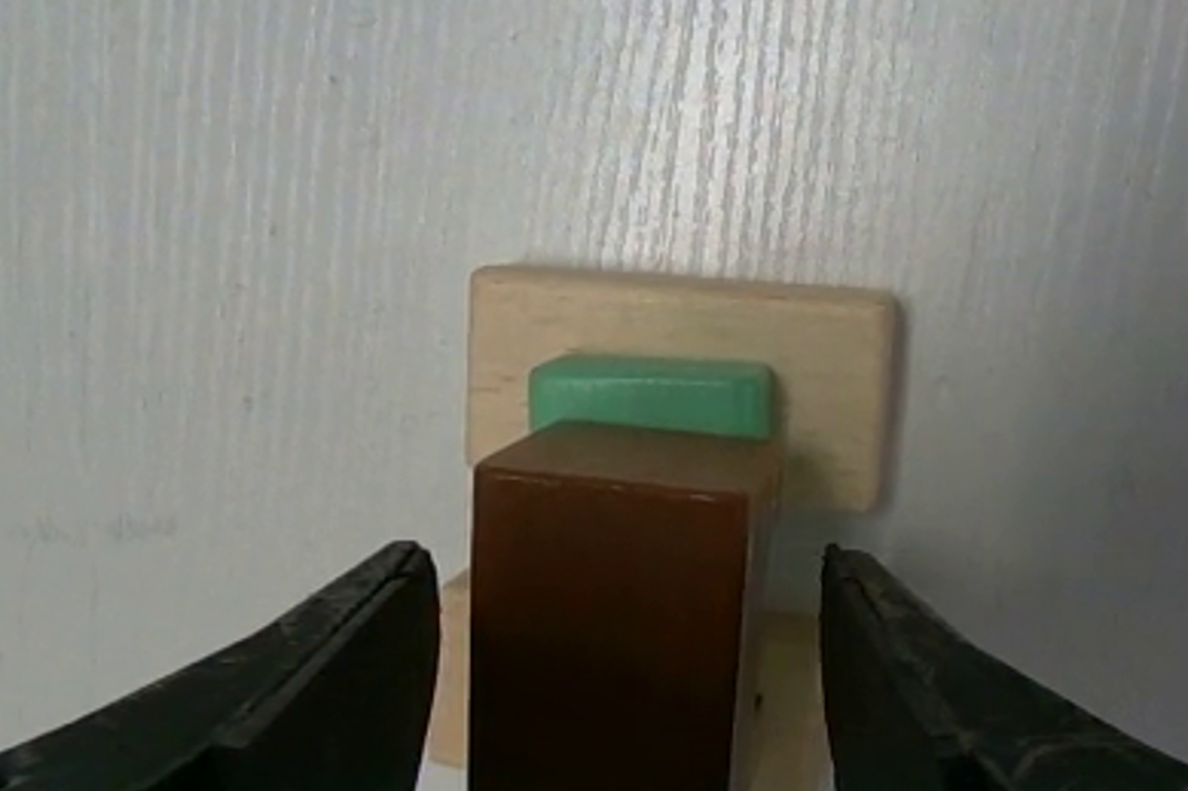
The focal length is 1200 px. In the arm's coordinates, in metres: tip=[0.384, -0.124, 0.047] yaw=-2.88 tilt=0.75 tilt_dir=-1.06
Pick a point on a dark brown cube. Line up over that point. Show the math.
Dark brown cube: at (618, 535)
Spot straight below the gripper: (624, 576)
Offset right in the image ≈ 0.005 m
Offset up in the image ≈ 0.011 m
Image right, in the arm's axes = (cos(yaw), sin(yaw)) = (cos(-2.88), sin(-2.88)) = (-0.966, -0.259)
Image up, in the arm's axes = (-sin(yaw), cos(yaw)) = (0.259, -0.966)
Move = offset right × image right + offset up × image up = 0.005 × (-0.966, -0.259) + 0.011 × (0.259, -0.966) = (-0.002, -0.012) m
Target = tip + move = (0.384, -0.124) + (-0.002, -0.012) = (0.382, -0.136) m
Length of the move = √((-0.002)² + (-0.012)²) = 0.012 m
Lined up to begin with (within 0.02 m)? 0.012 < 0.02, so yes
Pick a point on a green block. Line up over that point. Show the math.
Green block: at (713, 398)
Spot straight below the gripper: (624, 576)
Offset right in the image ≈ 0.009 m
Offset up in the image ≈ 0.021 m
Image right, in the arm's axes = (cos(yaw), sin(yaw)) = (cos(-2.88), sin(-2.88)) = (-0.966, -0.259)
Image up, in the arm's axes = (-sin(yaw), cos(yaw)) = (0.259, -0.966)
Move = offset right × image right + offset up × image up = 0.009 × (-0.966, -0.259) + 0.021 × (0.259, -0.966) = (-0.003, -0.023) m
Target = tip + move = (0.384, -0.124) + (-0.003, -0.023) = (0.381, -0.147) m
Length of the move = √((-0.003)² + (-0.023)²) = 0.023 m
Lined up to begin with (within 0.02 m)? 0.023 ≥ 0.02, so no
